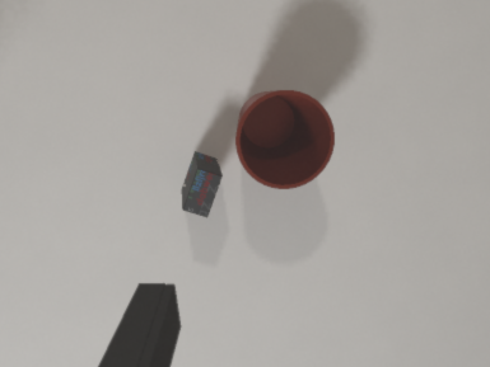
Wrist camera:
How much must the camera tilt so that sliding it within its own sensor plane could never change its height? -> Around 16°.
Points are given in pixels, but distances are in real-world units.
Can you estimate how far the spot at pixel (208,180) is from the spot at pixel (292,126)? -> Around 9.6 centimetres.
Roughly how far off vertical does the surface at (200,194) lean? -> Around 90°.
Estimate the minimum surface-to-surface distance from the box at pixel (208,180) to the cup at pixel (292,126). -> Around 2.0 centimetres.
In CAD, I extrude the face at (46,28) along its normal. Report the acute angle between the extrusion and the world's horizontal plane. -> Around 90°.
